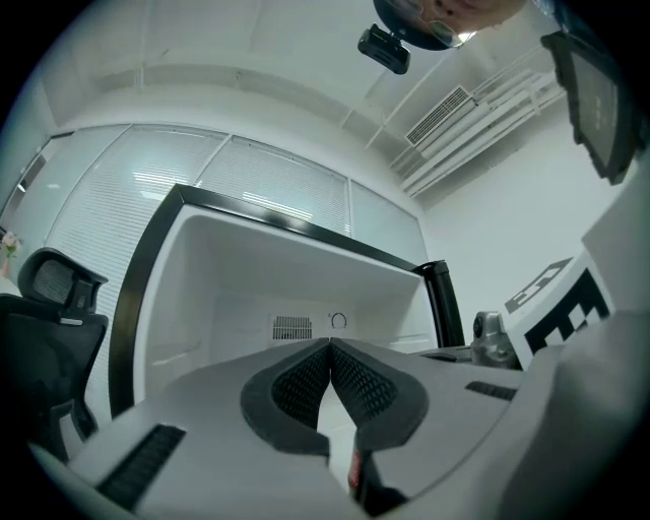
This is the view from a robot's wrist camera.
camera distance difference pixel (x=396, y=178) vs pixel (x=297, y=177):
81 cm
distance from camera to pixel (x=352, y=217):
118 cm
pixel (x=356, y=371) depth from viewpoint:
7 cm
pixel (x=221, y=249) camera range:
14 cm
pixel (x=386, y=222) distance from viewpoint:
139 cm
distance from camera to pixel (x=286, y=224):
15 cm
